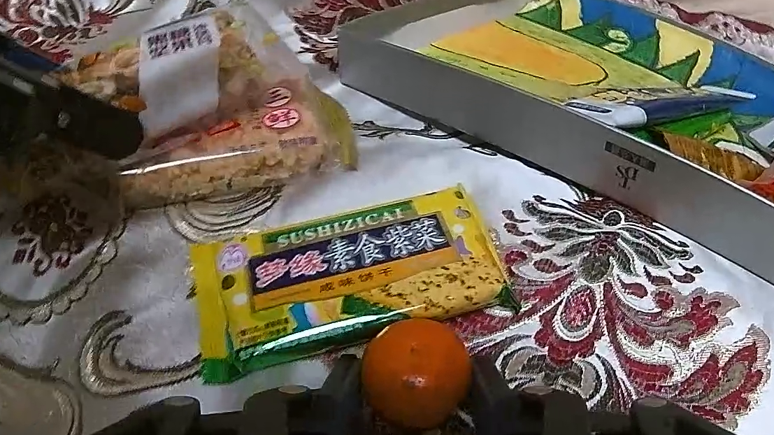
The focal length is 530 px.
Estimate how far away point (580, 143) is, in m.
0.221
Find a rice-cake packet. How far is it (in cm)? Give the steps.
Position in the image: (303, 290)
Edges: (199, 316), (493, 244)
Span in the image = √((493 − 199)² + (316 − 244)²) = 303 px
Physical span ≈ 10.5 cm
Distance = focal length × physical span / span in the image = 530 × 10.5 / 303 = 18.4 cm
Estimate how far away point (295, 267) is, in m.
0.177
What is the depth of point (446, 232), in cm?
18.7
